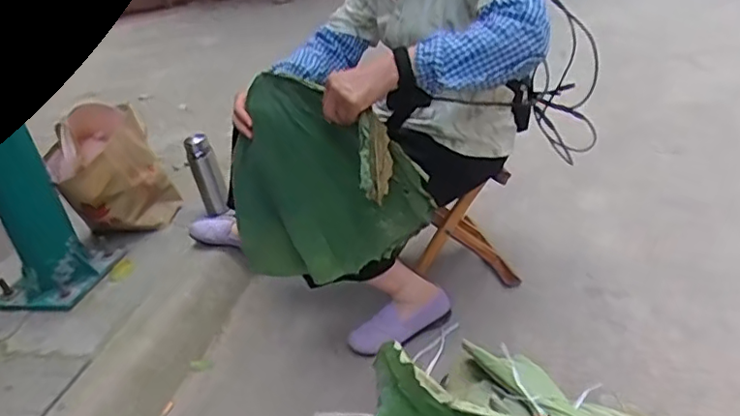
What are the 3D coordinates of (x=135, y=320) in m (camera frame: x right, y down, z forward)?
(-0.505, 0.242, 1.281)

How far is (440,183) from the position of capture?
1265 millimetres

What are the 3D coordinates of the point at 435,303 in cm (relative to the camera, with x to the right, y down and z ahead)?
(14.1, 20.6, 128.4)

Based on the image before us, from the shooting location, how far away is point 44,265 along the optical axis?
58.38 inches

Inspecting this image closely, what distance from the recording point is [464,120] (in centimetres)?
112.8

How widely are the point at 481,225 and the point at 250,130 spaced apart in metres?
0.72

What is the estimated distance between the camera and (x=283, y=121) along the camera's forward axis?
101.6 centimetres

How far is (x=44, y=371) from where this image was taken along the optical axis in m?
1.23

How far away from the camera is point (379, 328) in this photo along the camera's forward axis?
4.169 ft

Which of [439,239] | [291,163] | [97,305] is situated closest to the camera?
[291,163]

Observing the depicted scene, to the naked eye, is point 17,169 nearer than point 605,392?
No

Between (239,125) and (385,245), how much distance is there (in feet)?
1.12

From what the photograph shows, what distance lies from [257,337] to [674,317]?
0.92m

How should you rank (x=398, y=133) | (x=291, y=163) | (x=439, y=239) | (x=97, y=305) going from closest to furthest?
(x=291, y=163) → (x=398, y=133) → (x=439, y=239) → (x=97, y=305)

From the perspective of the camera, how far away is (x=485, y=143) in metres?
1.16

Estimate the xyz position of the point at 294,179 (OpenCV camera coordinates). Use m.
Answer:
(-0.133, -0.051, 1.056)

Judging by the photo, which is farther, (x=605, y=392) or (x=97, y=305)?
(x=97, y=305)

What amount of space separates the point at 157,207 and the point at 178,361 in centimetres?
59.4

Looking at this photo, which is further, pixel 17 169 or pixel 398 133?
pixel 17 169

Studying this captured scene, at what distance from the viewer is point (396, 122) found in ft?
3.90

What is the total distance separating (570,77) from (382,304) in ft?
2.12

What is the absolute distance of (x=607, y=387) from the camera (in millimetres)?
1111

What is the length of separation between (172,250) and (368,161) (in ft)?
3.21
